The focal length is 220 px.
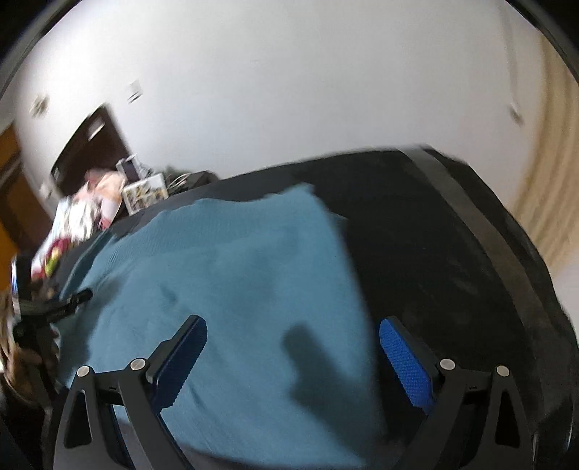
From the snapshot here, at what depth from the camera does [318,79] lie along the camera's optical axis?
0.540 meters

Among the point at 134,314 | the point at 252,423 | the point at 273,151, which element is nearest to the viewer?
the point at 252,423

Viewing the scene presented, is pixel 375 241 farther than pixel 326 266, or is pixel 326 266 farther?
pixel 375 241

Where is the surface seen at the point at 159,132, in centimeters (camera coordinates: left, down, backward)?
(62.7, -56.2, -77.9)

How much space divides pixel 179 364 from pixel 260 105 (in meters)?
0.806

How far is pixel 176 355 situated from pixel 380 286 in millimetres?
154

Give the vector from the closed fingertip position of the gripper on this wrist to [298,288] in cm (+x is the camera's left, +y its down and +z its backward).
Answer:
(-0.2, -1.1, -3.1)

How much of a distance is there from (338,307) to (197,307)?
12.2cm

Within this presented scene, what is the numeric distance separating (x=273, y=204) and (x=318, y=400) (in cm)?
20.3

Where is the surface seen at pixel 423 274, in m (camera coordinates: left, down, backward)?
(-0.111, 0.018, -0.168)

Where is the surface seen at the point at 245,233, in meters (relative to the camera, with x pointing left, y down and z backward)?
(0.052, -0.021, -0.232)

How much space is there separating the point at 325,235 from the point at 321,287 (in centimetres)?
4.6

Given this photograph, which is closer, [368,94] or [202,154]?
[368,94]

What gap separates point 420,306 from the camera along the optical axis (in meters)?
0.151

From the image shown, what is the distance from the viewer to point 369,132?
63.9cm

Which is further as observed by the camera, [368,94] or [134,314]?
[368,94]

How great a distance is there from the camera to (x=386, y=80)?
0.484 meters

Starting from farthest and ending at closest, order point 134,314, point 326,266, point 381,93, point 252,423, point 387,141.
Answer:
1. point 387,141
2. point 381,93
3. point 134,314
4. point 326,266
5. point 252,423

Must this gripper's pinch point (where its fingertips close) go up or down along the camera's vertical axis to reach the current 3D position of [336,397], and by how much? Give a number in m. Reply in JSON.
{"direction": "down", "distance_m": 0.047}

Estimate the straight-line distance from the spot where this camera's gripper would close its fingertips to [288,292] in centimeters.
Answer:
3.4

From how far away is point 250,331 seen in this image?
0.155 metres

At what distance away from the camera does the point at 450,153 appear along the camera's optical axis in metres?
0.589

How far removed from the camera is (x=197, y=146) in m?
0.820

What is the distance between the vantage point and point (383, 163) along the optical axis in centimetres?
29.4

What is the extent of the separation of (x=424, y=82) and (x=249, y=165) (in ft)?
2.405

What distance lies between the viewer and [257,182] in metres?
0.327

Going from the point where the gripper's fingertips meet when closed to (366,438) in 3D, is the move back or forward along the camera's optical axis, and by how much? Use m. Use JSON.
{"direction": "back", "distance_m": 0.041}
